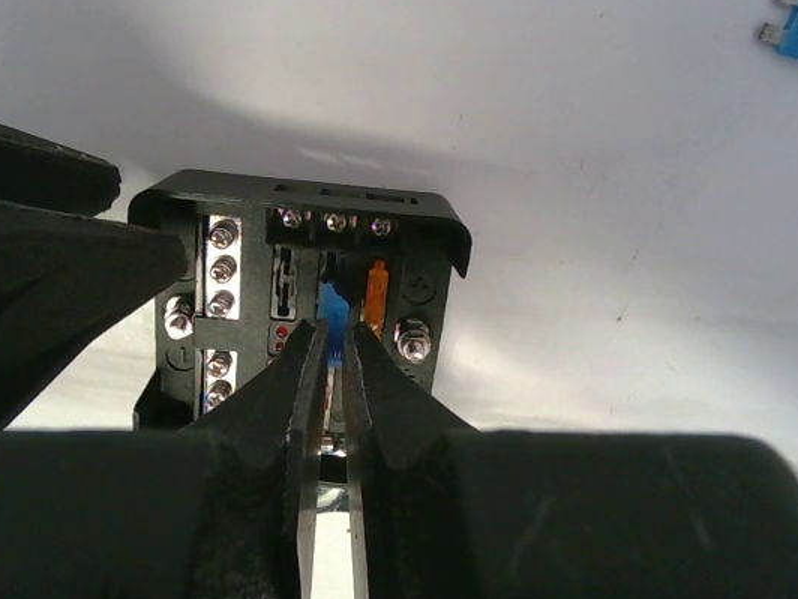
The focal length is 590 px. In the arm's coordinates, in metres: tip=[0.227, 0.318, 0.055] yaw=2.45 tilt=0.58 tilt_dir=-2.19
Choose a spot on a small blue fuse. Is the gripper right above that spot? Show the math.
Small blue fuse: at (795, 41)
Spot straight below the gripper: (323, 330)
Gap right in the image ≈ 0.127 m
Gap up in the image ≈ 0.071 m
Image right, in the arm's axes = (cos(yaw), sin(yaw)) = (cos(2.45), sin(2.45)) = (-0.770, 0.638)
Image up, in the arm's axes = (-sin(yaw), cos(yaw)) = (-0.638, -0.770)
Move = gap right · image right + gap up · image up = 0.127 · (-0.770, 0.638) + 0.071 · (-0.638, -0.770) = (-0.143, 0.026) m
New position = tip + move = (0.227, 0.318) + (-0.143, 0.026) = (0.084, 0.344) m
Length of the move = √((-0.143)² + 0.026²) = 0.145 m
Lined up (within 0.02 m)? 0.145 ≥ 0.02, so no
